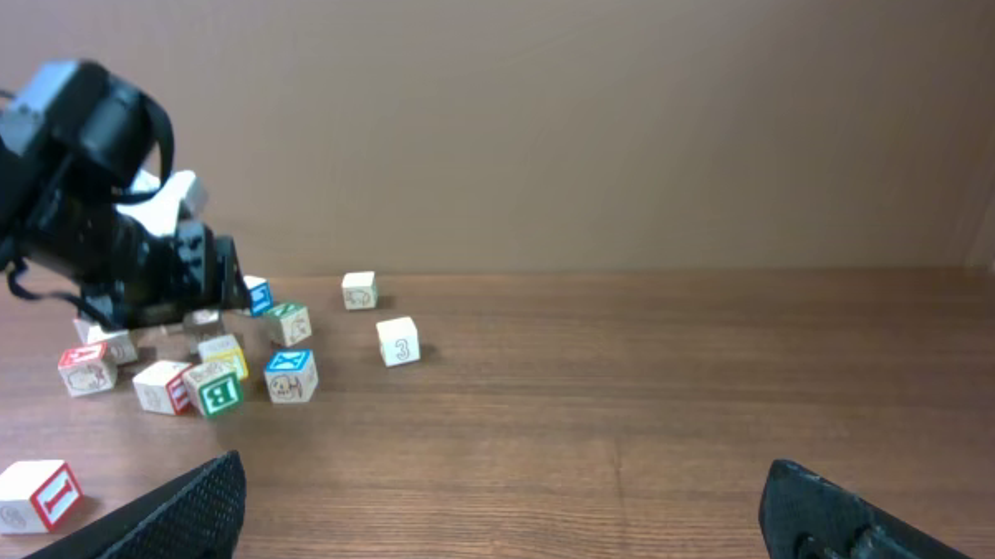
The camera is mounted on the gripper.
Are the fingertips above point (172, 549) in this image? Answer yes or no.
yes

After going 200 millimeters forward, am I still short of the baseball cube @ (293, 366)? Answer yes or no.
yes

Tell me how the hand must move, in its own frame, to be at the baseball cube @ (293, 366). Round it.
left: 16 centimeters, down: 15 centimeters, forward: 28 centimeters

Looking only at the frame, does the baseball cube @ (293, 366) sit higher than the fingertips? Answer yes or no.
yes

